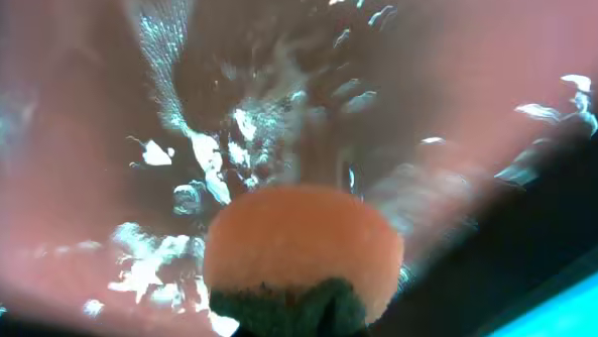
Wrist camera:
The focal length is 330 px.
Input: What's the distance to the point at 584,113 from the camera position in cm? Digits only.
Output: 10.6
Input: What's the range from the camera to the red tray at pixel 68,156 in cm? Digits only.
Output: 11.2
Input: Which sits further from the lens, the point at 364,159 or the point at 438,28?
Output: point at 364,159
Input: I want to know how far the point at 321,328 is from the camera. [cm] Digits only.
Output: 6.1
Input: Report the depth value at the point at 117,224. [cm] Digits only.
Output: 13.1
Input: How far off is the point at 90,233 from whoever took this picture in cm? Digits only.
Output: 13.3
